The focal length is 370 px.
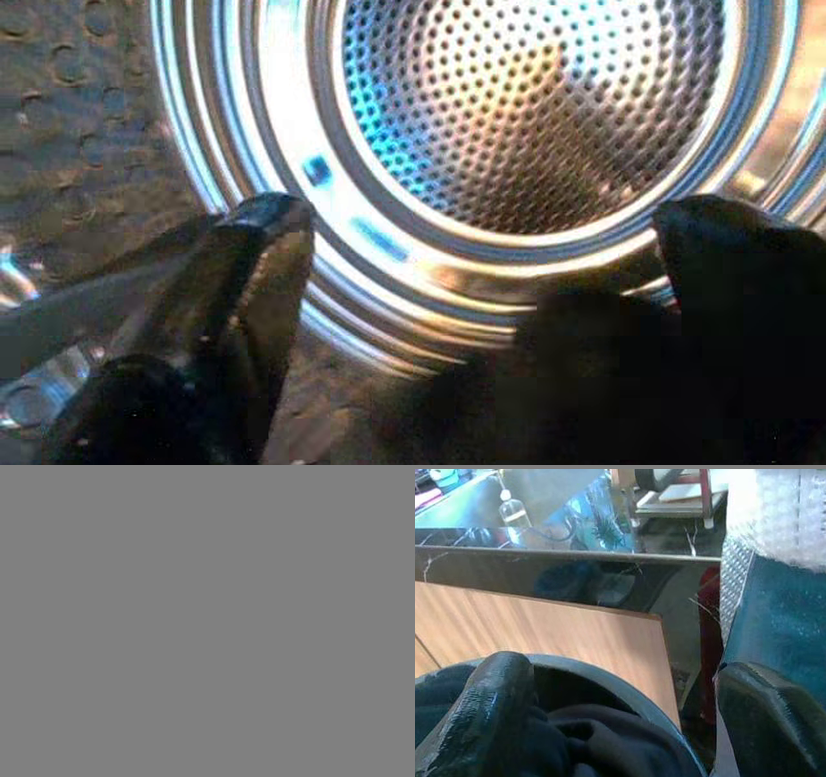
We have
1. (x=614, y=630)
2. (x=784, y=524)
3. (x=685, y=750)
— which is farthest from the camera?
(x=614, y=630)

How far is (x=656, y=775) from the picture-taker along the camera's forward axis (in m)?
0.12

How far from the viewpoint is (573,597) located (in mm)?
612

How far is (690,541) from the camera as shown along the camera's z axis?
44.7 cm

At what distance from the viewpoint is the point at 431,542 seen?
77.7 centimetres

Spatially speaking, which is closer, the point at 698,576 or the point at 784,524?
the point at 784,524

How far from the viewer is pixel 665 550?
0.45 m

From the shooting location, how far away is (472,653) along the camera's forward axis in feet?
3.45

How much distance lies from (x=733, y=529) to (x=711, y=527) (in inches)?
6.48

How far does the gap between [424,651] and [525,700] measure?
136.7 cm

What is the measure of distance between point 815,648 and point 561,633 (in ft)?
1.67

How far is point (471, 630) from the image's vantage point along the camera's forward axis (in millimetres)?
942

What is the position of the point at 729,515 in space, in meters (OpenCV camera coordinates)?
(0.086, -0.085, 0.296)

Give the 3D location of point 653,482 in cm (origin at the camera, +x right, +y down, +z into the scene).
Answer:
(3.3, -14.6, 38.6)

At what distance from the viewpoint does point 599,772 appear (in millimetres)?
129

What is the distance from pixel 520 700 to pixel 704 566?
0.36 metres

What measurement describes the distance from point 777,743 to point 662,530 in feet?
1.43

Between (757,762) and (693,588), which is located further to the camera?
(693,588)

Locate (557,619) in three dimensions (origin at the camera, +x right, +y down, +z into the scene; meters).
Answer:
(-0.121, -0.007, 0.687)

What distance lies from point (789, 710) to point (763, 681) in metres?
0.01

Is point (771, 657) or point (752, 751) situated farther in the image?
point (771, 657)

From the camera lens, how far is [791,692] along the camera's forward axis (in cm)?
7.7

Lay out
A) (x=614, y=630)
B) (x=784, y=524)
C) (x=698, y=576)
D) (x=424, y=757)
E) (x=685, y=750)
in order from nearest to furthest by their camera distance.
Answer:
1. (x=424, y=757)
2. (x=685, y=750)
3. (x=784, y=524)
4. (x=698, y=576)
5. (x=614, y=630)
